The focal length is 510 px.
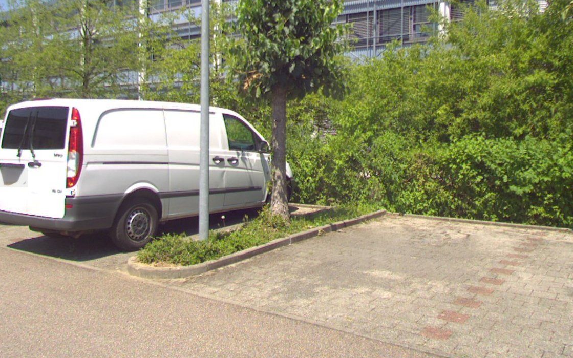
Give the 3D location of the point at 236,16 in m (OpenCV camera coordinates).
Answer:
(-0.69, -2.18, 6.85)

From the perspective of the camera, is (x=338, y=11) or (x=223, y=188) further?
(x=223, y=188)

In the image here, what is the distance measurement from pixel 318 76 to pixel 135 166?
9.19 ft

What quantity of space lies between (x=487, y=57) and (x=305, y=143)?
148 inches

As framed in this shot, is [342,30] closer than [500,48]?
Yes

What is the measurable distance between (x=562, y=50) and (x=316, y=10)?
4.73m

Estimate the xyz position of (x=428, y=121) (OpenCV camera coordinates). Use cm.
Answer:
(281, -112, 1010)

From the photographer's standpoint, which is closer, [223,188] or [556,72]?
[223,188]

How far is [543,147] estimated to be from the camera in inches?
329

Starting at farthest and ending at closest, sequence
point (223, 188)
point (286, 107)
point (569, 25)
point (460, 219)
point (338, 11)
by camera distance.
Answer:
1. point (460, 219)
2. point (569, 25)
3. point (223, 188)
4. point (286, 107)
5. point (338, 11)

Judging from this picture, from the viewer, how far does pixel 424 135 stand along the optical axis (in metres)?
10.9

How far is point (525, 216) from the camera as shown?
8075 mm

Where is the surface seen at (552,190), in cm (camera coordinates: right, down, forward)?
(401, 15, 781)

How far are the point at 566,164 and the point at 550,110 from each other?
1.64m

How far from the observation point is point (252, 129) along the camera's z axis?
8570mm

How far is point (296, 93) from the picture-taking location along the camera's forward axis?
23.7 feet

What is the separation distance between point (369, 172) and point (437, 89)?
2.08 metres

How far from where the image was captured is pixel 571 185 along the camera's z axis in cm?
759

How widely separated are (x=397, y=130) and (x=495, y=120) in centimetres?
274

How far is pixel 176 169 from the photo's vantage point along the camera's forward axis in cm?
691

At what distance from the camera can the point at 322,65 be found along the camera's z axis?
7333mm

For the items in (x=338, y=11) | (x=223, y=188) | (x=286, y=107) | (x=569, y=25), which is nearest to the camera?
(x=338, y=11)

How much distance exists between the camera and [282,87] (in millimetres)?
7003
